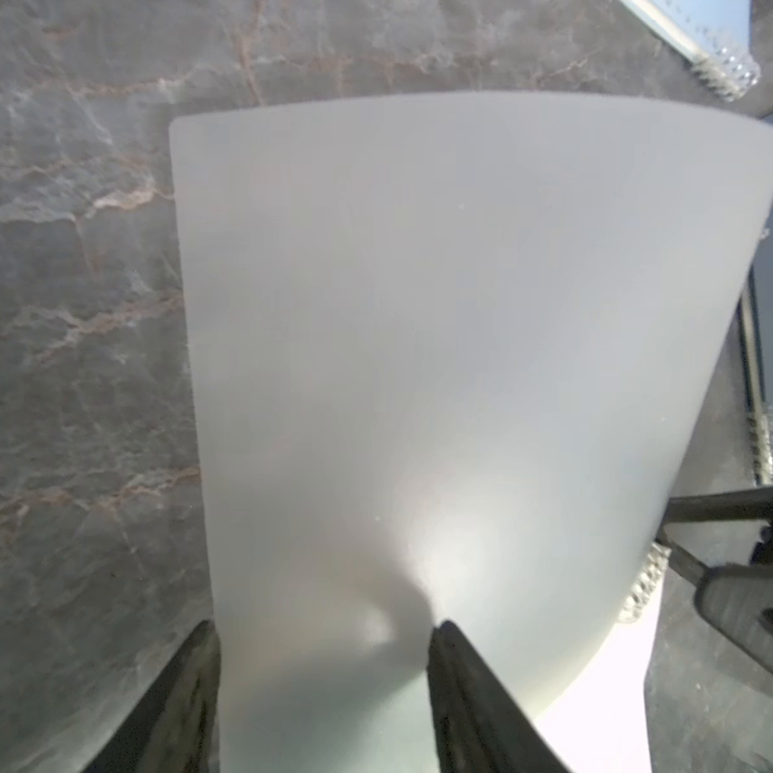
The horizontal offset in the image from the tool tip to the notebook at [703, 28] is 18.3 cm to the right.
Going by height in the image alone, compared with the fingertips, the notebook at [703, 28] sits higher.
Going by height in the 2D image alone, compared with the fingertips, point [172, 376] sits higher.
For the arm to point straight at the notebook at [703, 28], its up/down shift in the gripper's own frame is 14.1 cm up.
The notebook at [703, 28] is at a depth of 21.1 cm.
